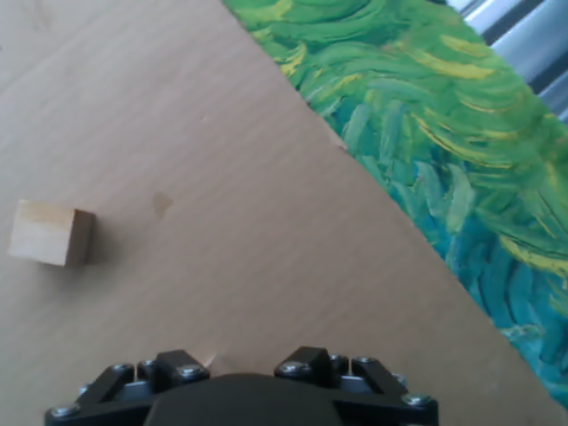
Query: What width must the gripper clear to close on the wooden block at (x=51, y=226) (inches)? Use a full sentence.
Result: The physical width of the wooden block at (x=51, y=226) comes out to 1.5 inches.
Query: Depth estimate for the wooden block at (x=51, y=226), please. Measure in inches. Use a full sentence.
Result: Measured from the camera, the wooden block at (x=51, y=226) is 10.9 inches away.
